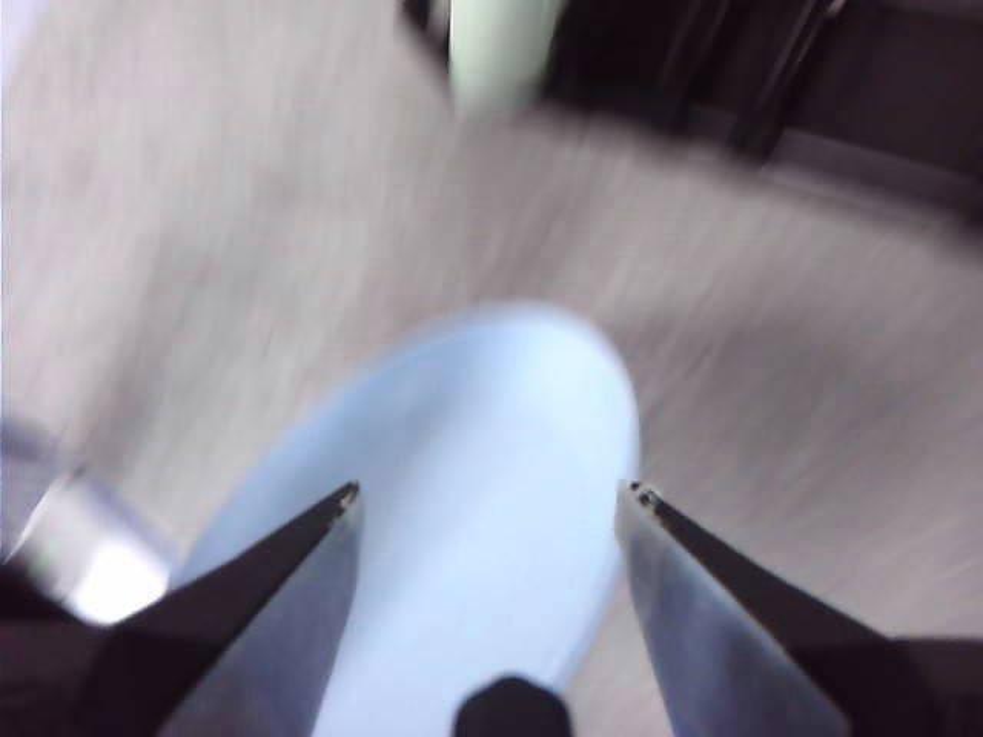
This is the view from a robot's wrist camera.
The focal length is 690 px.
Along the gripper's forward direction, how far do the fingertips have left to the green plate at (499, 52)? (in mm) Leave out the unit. 245
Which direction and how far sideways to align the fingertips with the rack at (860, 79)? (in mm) right: 180
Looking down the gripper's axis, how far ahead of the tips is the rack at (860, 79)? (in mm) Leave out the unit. 263
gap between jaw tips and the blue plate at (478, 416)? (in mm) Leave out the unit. 185
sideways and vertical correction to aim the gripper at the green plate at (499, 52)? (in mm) left: 1, then up: 92
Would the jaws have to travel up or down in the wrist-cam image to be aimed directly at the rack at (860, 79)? up
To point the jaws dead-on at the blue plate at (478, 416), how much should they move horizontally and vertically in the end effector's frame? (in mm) left: 11, then down: 65
